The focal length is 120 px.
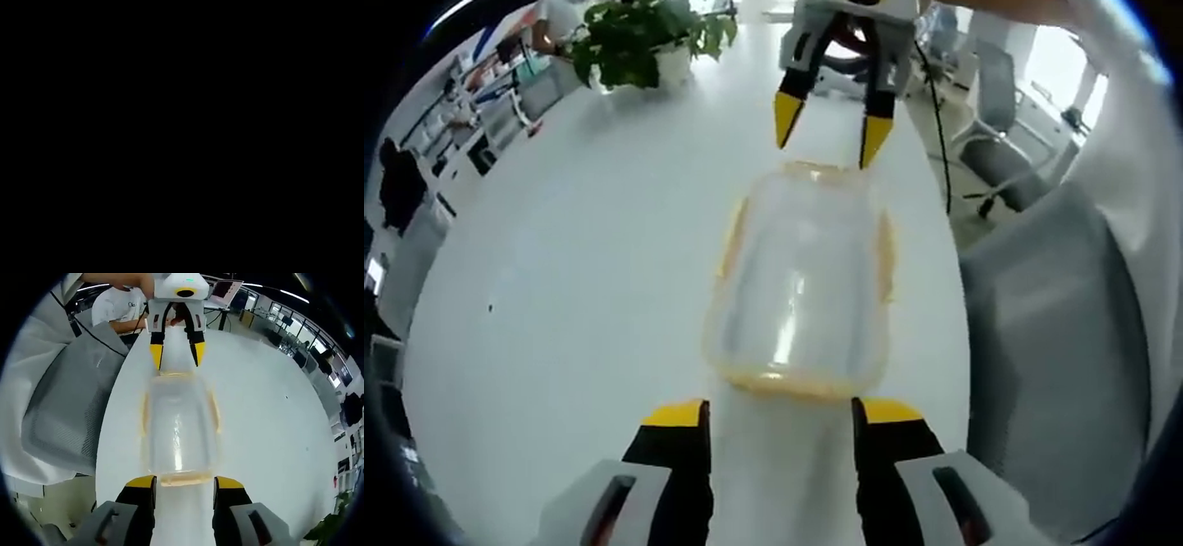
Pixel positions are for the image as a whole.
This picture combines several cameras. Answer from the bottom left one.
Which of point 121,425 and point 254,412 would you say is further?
point 254,412

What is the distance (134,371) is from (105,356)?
0.121 meters

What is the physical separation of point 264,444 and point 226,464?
117mm

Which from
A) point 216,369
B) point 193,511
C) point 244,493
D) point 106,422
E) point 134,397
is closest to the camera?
point 244,493

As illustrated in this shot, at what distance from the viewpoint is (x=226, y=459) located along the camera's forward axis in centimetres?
21.6

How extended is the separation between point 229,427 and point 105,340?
451 millimetres

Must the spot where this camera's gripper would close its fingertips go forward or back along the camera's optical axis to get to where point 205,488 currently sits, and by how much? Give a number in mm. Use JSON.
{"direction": "forward", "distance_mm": 61}

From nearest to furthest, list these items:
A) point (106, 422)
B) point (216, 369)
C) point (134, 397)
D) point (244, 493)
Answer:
1. point (244, 493)
2. point (106, 422)
3. point (134, 397)
4. point (216, 369)

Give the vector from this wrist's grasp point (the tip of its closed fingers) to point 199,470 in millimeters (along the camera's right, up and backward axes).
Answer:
(19, -40, -76)

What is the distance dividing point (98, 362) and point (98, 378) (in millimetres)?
52

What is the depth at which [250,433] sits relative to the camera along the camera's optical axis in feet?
0.805

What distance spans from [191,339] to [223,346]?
13.50 inches

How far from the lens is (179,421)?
0.247 metres

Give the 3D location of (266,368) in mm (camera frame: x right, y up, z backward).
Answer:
(368, 221, -396)

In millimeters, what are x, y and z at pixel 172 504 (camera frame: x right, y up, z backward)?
(-18, -150, -171)

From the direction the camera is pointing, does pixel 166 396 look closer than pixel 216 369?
Yes

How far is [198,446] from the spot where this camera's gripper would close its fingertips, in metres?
0.100

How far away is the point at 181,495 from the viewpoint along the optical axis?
18.1cm

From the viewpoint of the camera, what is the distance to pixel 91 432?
0.219 meters

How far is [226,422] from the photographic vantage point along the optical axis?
0.255 metres

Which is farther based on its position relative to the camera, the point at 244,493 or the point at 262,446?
the point at 262,446

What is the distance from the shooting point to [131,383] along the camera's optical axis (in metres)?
0.289

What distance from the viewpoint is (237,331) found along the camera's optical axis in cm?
258.4

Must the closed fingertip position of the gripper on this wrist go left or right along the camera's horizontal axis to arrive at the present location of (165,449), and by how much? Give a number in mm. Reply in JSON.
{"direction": "left", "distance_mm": 43}

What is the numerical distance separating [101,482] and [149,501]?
0.622 ft

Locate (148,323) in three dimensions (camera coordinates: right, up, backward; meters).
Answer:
(-0.056, 0.155, -0.143)

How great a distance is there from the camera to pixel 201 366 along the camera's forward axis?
0.338 m
